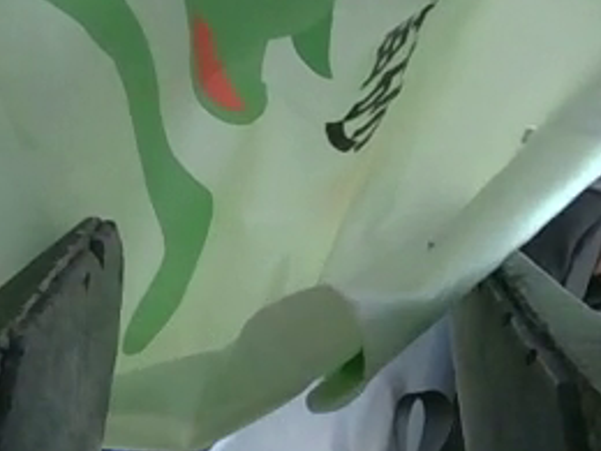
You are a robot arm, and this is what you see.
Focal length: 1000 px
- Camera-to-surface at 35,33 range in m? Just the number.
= 0.151
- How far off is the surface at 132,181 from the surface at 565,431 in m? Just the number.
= 0.090
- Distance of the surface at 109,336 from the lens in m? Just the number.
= 0.141
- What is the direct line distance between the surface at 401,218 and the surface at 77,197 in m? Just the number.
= 0.053
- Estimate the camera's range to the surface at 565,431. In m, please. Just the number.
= 0.091
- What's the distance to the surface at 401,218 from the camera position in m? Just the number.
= 0.134
